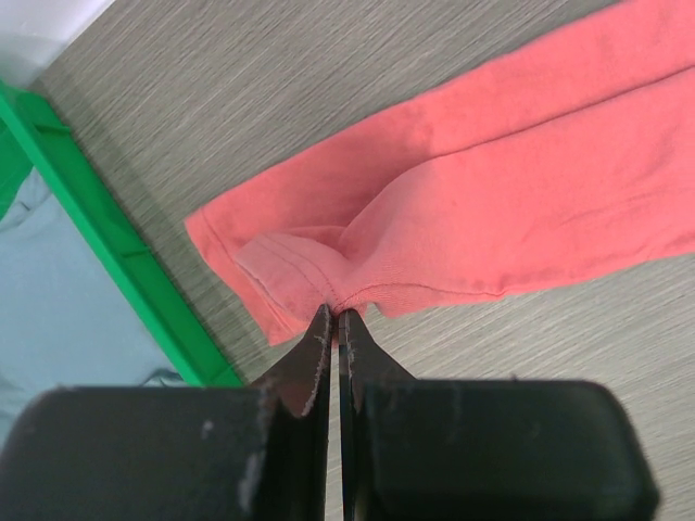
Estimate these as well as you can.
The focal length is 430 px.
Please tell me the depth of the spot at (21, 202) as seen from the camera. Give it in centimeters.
38.2 cm
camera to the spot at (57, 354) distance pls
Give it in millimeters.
390 mm
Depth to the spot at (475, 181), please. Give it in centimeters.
28.8 cm
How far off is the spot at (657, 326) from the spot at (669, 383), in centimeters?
4.4 cm
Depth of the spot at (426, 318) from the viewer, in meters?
0.333 m
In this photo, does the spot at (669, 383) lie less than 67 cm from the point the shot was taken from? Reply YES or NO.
YES
